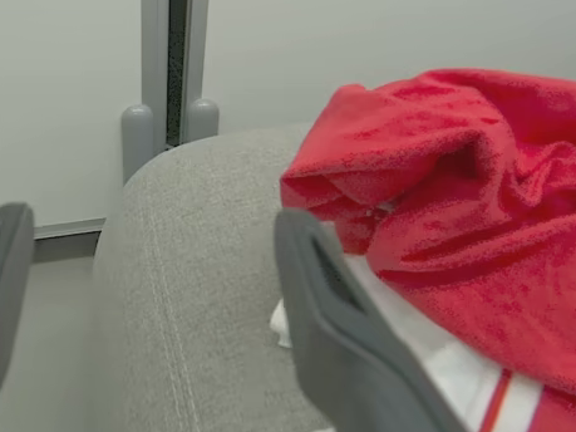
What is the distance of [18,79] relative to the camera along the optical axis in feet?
2.014

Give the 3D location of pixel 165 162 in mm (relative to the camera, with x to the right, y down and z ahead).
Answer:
(-89, -38, 436)

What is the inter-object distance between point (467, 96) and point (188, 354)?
0.549ft

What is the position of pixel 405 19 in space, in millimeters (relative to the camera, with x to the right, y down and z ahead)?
(133, -228, 744)

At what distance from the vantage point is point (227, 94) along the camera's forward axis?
726 mm

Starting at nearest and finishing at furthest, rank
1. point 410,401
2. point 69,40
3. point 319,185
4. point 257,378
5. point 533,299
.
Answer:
point 410,401 → point 533,299 → point 319,185 → point 257,378 → point 69,40

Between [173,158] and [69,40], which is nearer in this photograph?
[173,158]

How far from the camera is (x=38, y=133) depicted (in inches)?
26.02

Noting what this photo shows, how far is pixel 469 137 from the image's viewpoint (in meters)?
0.209

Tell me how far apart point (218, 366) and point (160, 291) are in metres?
0.068

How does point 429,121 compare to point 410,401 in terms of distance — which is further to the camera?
point 429,121

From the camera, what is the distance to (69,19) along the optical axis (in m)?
0.598

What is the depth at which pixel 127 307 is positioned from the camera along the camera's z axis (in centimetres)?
34.6

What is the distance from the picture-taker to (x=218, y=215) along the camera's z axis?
0.367 m

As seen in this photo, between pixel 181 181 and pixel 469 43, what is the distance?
0.520m

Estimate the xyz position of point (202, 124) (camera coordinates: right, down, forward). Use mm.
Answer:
(-103, -109, 730)

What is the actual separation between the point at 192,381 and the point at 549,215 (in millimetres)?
161

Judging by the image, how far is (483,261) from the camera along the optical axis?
222mm

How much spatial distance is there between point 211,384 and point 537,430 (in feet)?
0.434

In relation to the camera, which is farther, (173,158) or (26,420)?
(26,420)

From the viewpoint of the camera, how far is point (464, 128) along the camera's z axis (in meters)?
0.209

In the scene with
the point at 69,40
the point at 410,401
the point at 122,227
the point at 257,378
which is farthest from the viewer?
the point at 69,40

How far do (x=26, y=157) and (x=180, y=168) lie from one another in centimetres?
34.2
